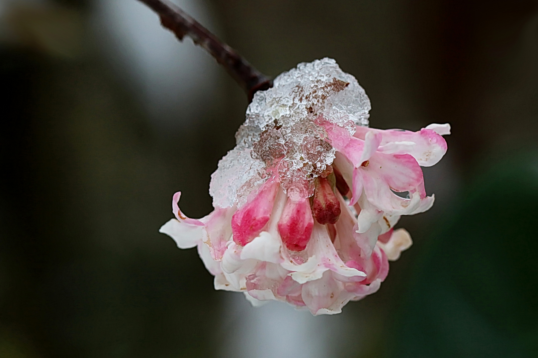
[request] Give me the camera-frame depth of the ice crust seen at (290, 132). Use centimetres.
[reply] Roughly 8.7 centimetres.
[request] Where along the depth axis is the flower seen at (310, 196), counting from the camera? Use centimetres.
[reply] Roughly 8.7 centimetres.
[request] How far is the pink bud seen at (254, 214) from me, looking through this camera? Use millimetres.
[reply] Roughly 84 millimetres.
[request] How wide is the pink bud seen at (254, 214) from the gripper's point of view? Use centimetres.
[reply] Roughly 0.4 centimetres.
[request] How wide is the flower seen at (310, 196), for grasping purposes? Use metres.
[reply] Roughly 0.039 metres.
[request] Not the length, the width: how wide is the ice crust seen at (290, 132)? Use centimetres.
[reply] Roughly 1.6 centimetres.
